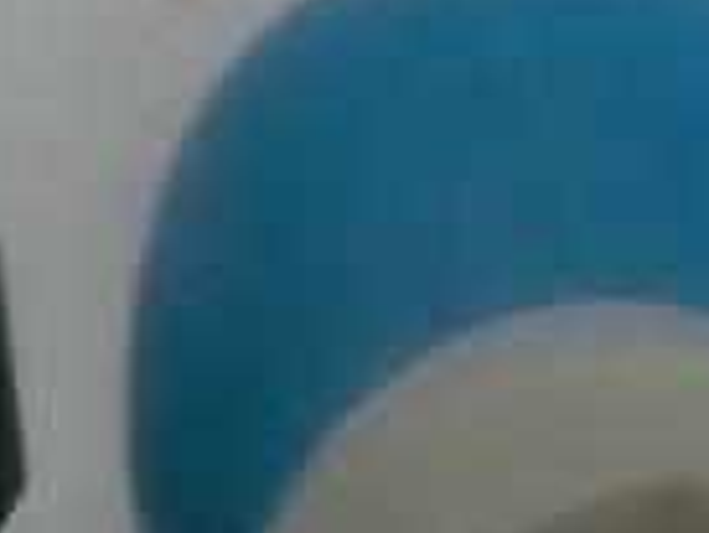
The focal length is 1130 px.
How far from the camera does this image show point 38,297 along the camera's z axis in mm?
231

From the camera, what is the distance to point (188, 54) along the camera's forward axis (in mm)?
222

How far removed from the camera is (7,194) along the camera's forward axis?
22.9 cm

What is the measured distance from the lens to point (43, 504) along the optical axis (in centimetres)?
23.7

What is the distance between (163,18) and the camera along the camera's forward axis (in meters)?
0.221

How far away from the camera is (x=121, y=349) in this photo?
0.756 ft
